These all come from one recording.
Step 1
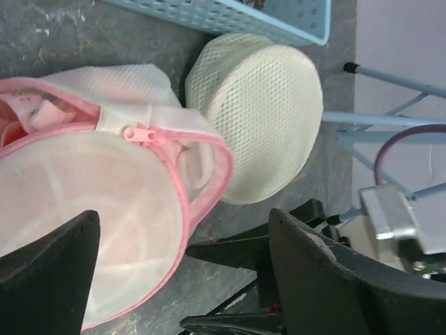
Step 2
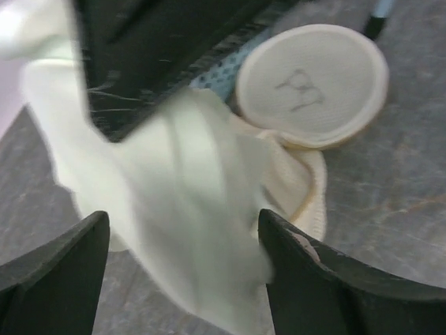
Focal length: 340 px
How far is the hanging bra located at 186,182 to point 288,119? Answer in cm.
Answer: 30.6 cm.
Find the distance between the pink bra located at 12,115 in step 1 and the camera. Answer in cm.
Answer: 17.4 cm.
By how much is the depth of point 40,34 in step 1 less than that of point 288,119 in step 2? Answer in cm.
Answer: 18.8 cm.
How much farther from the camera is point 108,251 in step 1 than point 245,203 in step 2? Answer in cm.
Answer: 7.5 cm.
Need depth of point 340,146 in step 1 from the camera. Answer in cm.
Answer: 68.8 cm.
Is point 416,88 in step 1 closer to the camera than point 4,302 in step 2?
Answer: No.
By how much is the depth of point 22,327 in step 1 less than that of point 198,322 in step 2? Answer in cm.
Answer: 30.5 cm.
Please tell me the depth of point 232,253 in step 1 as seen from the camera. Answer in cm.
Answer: 30.8 cm.
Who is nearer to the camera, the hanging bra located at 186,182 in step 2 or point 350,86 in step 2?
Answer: The hanging bra located at 186,182 in step 2.
